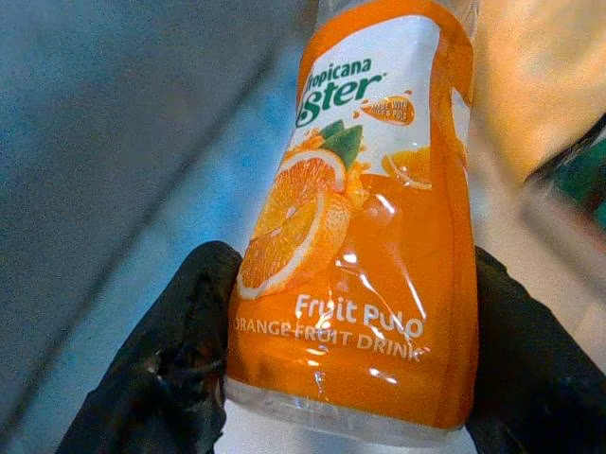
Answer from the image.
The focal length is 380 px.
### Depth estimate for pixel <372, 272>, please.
About 6.5cm from the camera.

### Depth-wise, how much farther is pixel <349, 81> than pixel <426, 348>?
Roughly 2.7cm.

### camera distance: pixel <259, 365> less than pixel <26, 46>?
Yes

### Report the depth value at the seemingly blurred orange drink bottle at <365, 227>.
Close to 7.0cm.

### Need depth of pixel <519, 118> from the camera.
It's 13.1cm away.

